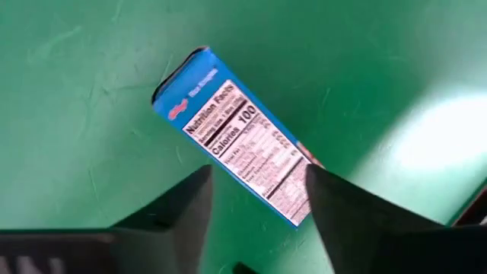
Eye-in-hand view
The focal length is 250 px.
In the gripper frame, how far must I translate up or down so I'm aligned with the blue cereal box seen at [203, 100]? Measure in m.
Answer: 0.028m up
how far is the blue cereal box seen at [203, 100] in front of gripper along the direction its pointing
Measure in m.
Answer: ~0.030m
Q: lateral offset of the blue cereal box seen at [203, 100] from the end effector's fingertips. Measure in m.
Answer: 0.031m to the left
